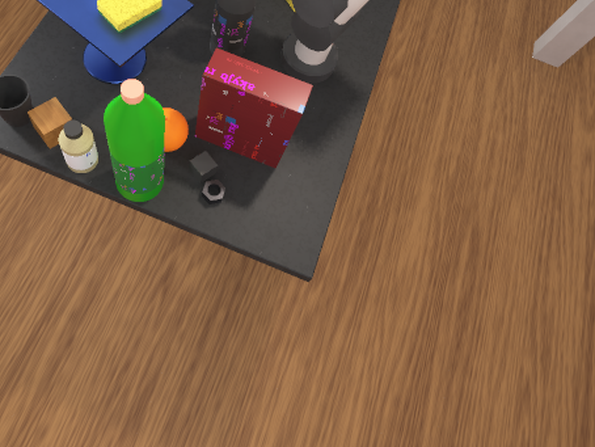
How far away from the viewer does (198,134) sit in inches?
38.70

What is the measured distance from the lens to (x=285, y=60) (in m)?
1.072

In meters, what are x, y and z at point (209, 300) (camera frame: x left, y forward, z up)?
(0.263, 1.554, -0.224)

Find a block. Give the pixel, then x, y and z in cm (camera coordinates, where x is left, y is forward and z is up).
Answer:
[49, 121], at (44.2, 87.6, 18.0)

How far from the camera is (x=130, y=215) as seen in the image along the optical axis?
1573 millimetres

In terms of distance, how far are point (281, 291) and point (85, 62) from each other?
902mm

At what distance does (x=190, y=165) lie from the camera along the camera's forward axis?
3.119 feet

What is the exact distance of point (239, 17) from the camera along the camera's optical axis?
3.084 ft

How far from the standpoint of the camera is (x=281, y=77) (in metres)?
0.832

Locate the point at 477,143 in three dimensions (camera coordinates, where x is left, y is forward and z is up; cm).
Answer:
(-65.0, 196.8, 29.7)

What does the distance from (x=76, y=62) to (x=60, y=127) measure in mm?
184

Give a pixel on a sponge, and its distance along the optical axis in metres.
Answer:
[129,5], 0.807 metres

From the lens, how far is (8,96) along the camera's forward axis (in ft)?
2.950

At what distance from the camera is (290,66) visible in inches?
41.93
